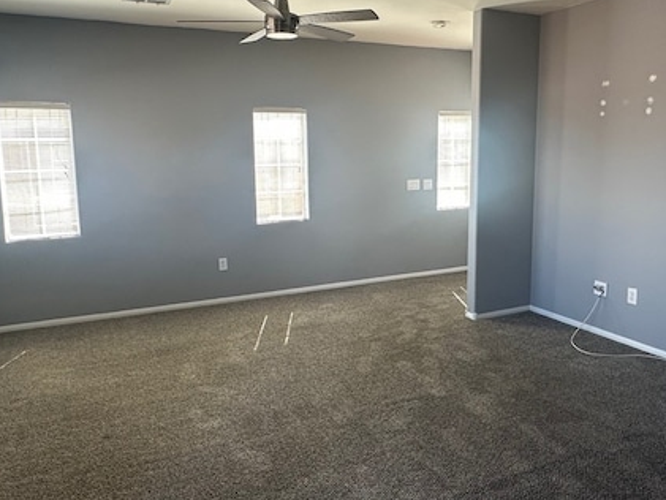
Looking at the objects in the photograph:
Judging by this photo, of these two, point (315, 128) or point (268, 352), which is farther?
point (315, 128)

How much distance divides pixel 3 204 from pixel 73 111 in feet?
3.26

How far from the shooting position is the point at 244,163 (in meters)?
5.10

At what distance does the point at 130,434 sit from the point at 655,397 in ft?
10.4

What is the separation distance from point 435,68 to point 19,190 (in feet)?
14.7

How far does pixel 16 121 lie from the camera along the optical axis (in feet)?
14.2

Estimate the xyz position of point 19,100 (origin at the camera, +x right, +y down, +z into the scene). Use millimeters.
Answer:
(-2655, -1276, 4257)

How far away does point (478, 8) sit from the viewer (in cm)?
410

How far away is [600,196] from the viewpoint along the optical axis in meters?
4.05

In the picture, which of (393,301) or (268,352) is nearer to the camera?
(268,352)

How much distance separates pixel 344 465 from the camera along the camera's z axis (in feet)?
8.53

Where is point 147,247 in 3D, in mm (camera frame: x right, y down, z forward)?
(-1778, -34, 4888)

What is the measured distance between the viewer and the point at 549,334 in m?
4.22

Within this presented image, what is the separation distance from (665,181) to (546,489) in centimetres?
243

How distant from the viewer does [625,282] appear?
3.94 metres

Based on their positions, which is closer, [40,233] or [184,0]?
[184,0]

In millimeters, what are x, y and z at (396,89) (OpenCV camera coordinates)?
(721, -1830, 5620)

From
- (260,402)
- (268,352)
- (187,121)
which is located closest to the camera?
(260,402)

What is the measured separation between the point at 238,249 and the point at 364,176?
162cm

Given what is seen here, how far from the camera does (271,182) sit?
530 centimetres

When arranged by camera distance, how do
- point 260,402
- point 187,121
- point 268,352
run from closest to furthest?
point 260,402
point 268,352
point 187,121

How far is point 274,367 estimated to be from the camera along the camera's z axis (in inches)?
147

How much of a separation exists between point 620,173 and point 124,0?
4.05 meters
